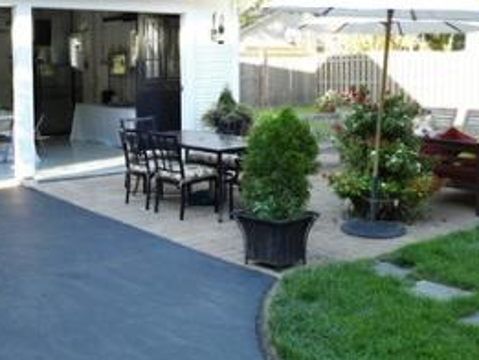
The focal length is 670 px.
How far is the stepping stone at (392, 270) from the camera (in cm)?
544.9
